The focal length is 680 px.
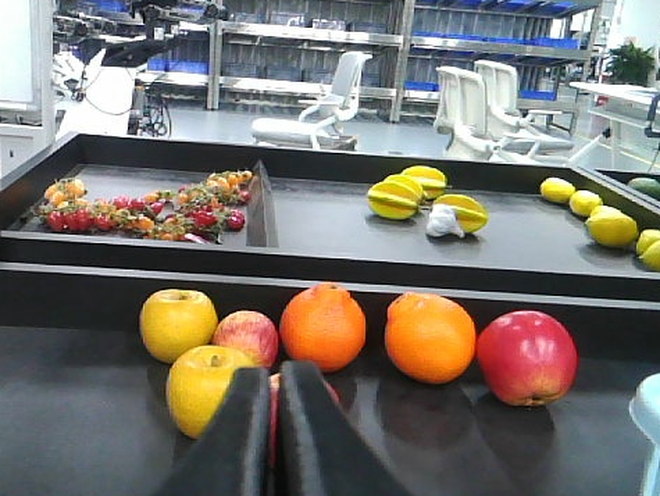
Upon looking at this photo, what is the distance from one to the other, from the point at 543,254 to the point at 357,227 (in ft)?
1.033

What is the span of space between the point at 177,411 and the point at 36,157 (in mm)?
816

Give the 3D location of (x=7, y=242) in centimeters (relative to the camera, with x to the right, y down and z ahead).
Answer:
(-39.8, -0.7, 82.5)

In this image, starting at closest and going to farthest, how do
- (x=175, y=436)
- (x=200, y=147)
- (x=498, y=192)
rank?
(x=175, y=436) < (x=200, y=147) < (x=498, y=192)

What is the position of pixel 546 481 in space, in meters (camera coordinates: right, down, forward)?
(0.181, 0.196, 0.603)

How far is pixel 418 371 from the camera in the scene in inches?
27.98

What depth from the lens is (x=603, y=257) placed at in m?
1.215

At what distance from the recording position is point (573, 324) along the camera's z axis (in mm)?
825

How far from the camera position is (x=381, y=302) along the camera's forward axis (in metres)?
0.792

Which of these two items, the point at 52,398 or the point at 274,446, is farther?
the point at 52,398

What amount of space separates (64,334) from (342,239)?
540mm

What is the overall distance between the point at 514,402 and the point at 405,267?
24.3 centimetres

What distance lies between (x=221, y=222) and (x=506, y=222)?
0.567m

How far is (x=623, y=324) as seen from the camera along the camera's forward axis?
0.833 meters

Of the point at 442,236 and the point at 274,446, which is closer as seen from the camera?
the point at 274,446

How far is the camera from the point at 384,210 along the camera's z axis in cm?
130.8

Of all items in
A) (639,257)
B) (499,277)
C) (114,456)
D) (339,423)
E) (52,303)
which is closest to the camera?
(339,423)

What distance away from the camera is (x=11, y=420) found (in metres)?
0.586

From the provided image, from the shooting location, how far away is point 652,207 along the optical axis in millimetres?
1299

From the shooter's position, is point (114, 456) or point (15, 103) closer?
point (114, 456)

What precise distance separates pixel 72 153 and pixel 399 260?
831mm

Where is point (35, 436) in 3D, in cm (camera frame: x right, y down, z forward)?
(-24.8, 16.0, 56.8)

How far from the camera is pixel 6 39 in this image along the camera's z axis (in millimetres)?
1284
